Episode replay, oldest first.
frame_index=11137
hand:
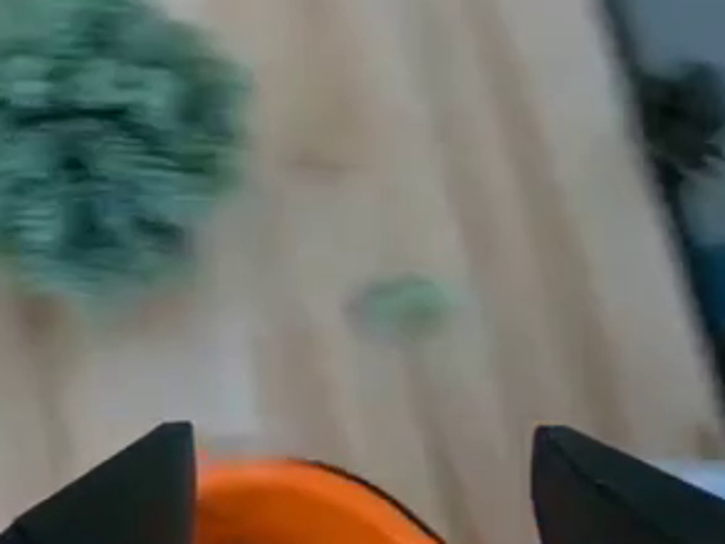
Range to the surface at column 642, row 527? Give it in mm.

80 millimeters

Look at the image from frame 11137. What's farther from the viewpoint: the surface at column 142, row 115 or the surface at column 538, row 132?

The surface at column 538, row 132

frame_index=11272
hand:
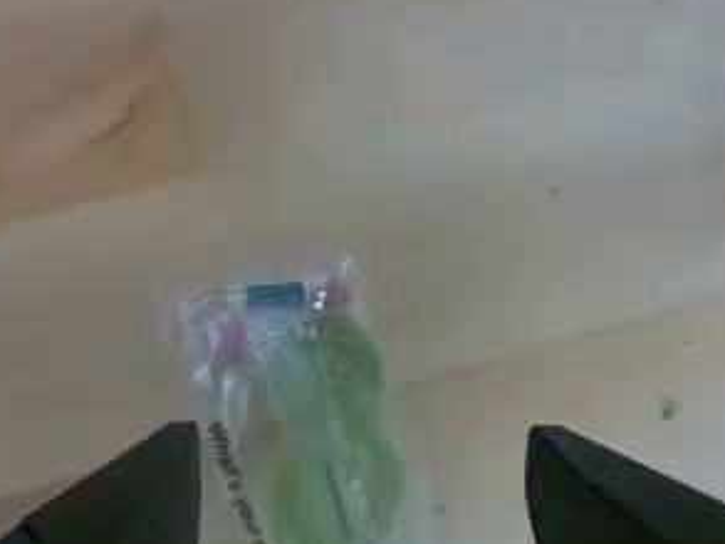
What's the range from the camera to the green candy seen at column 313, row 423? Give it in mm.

137 millimeters

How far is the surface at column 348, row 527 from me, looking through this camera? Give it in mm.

143 millimeters

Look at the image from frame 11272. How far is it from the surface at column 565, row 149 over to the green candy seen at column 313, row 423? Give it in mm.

63 millimeters

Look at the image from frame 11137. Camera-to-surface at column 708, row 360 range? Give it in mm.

499 millimeters

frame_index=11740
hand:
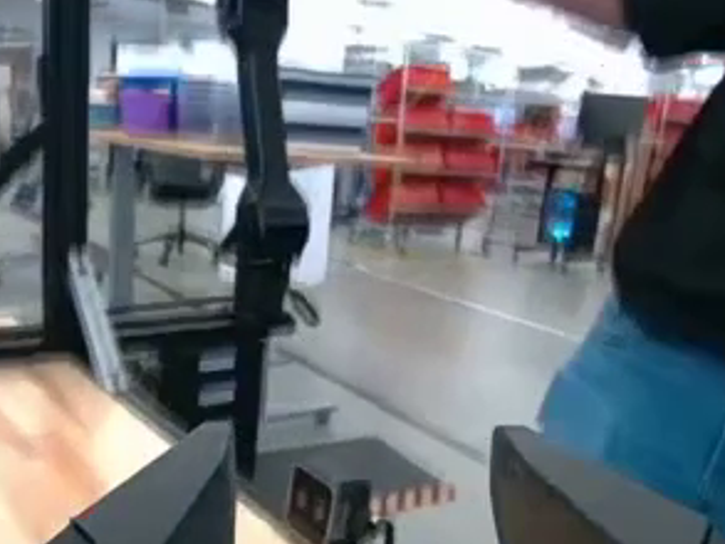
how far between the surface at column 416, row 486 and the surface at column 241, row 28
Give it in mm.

2008 millimeters

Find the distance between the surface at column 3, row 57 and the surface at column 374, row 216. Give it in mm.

2611 millimeters

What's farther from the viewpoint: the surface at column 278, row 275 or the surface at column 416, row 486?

The surface at column 416, row 486

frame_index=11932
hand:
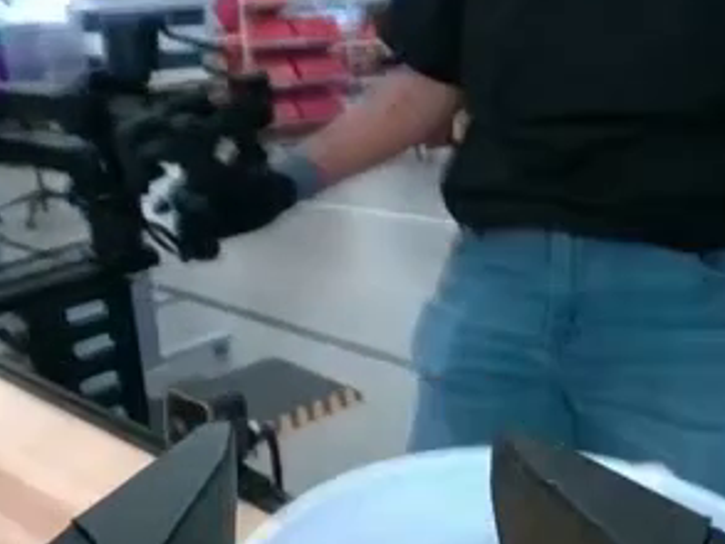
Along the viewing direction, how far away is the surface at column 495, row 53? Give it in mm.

687 millimeters

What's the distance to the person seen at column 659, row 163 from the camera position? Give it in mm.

626 millimeters

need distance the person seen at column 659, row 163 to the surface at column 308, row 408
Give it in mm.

2022 millimeters

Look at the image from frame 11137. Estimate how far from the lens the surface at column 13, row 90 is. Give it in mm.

291 millimeters

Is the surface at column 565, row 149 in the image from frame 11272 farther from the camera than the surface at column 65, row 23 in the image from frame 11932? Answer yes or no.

No

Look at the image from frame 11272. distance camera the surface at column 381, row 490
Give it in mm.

143 millimeters

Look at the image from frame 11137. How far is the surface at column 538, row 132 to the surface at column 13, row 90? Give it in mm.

327 millimeters

